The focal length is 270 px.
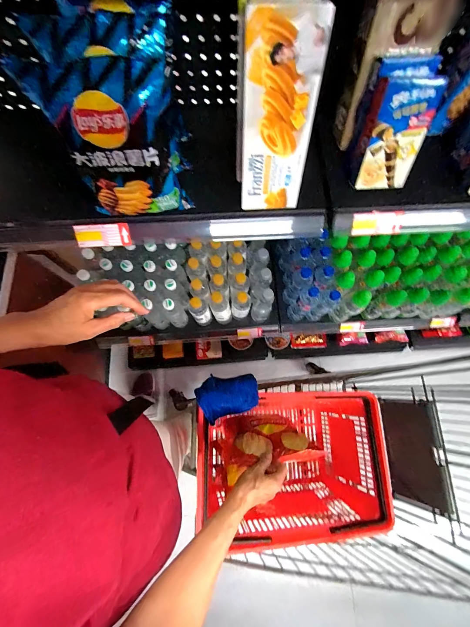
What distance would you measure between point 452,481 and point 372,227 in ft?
2.093

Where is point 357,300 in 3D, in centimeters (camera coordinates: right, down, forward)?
(37.9, -4.1, 83.2)

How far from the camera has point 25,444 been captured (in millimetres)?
248

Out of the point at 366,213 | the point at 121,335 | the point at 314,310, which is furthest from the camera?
the point at 121,335

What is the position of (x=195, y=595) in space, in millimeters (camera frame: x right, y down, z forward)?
(-51, 360, 341)

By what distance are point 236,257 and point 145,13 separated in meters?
0.625

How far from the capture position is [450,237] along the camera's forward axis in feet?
2.927

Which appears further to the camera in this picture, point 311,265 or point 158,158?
point 311,265

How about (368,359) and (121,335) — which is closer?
(121,335)

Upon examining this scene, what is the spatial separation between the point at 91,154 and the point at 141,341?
0.754 meters

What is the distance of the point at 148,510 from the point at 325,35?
622 millimetres

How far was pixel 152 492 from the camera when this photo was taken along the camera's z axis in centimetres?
38.8

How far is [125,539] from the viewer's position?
27.4cm

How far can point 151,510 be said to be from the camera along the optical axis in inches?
14.80

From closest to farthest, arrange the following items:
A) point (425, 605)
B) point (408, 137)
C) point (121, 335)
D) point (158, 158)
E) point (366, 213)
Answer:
1. point (158, 158)
2. point (408, 137)
3. point (366, 213)
4. point (121, 335)
5. point (425, 605)

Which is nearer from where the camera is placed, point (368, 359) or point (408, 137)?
point (408, 137)

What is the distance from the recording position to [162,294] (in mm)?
918

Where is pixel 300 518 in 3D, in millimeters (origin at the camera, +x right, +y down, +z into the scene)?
(163, 509, 666)

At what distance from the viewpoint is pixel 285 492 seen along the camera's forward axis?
82.0 cm

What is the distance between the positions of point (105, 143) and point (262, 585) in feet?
6.227

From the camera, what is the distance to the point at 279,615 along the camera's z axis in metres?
1.256

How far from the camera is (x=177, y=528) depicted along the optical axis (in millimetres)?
443

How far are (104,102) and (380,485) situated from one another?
3.206ft
